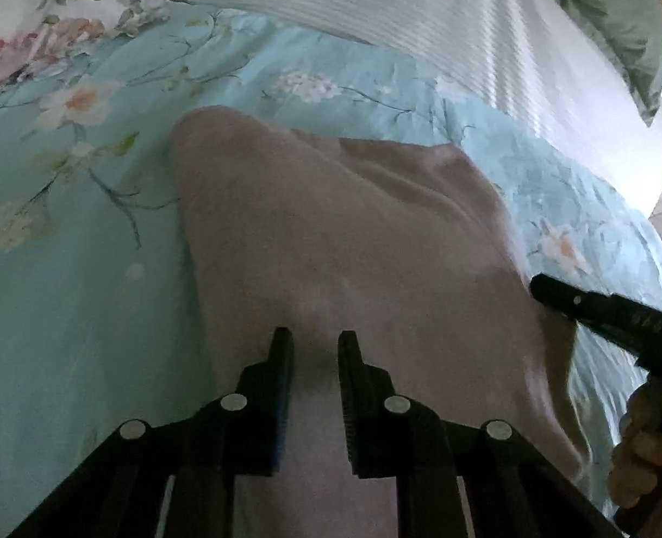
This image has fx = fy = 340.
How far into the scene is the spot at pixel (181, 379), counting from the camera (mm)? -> 147 mm
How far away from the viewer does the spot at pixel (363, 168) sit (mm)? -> 235 mm
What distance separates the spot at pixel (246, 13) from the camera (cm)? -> 36.9 cm
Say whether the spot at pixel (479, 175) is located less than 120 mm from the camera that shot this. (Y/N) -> N
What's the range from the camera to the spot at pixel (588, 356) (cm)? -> 26.1 cm
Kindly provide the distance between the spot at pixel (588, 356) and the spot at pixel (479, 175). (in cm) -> 21.8 cm
